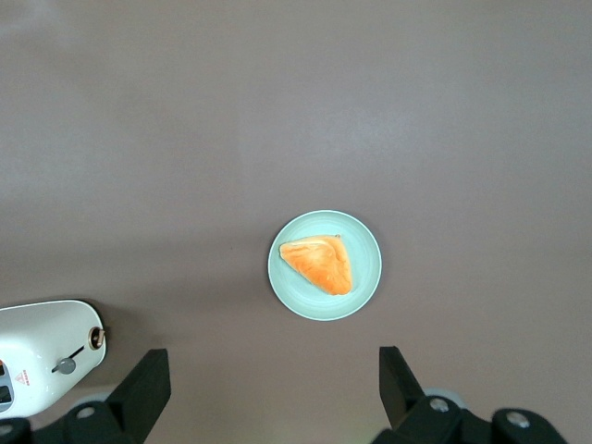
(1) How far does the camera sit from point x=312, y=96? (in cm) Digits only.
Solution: 61.3
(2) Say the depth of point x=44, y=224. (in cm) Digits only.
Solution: 63.5
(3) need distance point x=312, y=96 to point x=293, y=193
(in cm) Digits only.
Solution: 17.0
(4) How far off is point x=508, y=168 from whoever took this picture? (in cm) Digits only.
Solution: 63.2
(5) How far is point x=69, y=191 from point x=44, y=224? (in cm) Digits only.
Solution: 7.8
